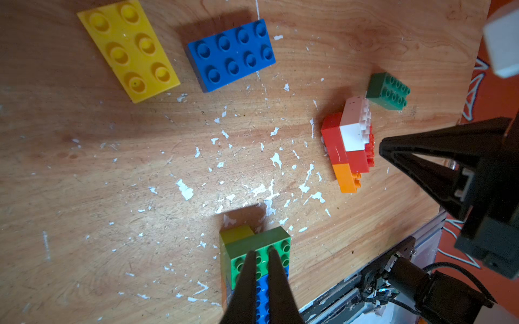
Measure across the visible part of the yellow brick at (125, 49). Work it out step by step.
Real span ~ 3.1 cm
Opposite edges: (106, 60), (155, 35)
Span in pixels = sqrt((155 - 106)**2 + (60 - 35)**2) = 55 px
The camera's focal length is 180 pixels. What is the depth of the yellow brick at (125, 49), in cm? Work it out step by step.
Depth = focal length * real span / span in pixels = 180 * 3.1 / 55 = 10.1 cm
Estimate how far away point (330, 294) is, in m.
0.332
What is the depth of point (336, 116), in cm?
21.5
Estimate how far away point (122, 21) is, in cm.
10.4
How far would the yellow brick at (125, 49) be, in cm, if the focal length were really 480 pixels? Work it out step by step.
Depth = focal length * real span / span in pixels = 480 * 3.1 / 55 = 27.1 cm
